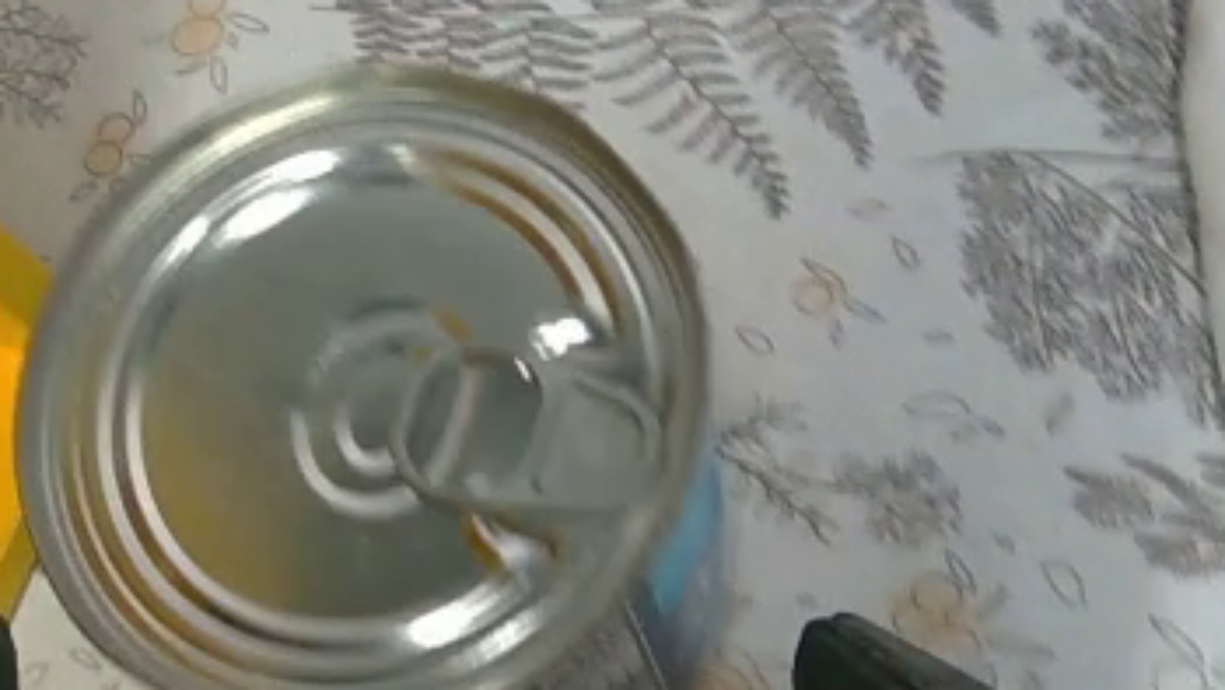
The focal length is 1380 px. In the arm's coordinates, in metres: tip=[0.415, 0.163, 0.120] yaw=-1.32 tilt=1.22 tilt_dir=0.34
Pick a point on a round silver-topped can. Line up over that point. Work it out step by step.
Round silver-topped can: at (376, 492)
Going straight down, the gripper lands at: (423, 657)
Offset right in the picture ≈ -0.005 m
Offset up in the picture ≈ 0.020 m
Picture right, in the arm's axes = (cos(yaw), sin(yaw)) = (cos(-1.32), sin(-1.32)) = (0.248, -0.969)
Picture up, in the arm's axes = (-sin(yaw), cos(yaw)) = (0.969, 0.248)
Move = offset right · picture right + offset up · picture up = -0.005 · (0.248, -0.969) + 0.020 · (0.969, 0.248) = (0.018, 0.010) m
New position = tip + move = (0.415, 0.163) + (0.018, 0.010) = (0.433, 0.173) m
Distance to move = √(0.018² + 0.010²) = 0.021 m
Already lined up (within 0.02 m)? 0.021 ≥ 0.02, so no
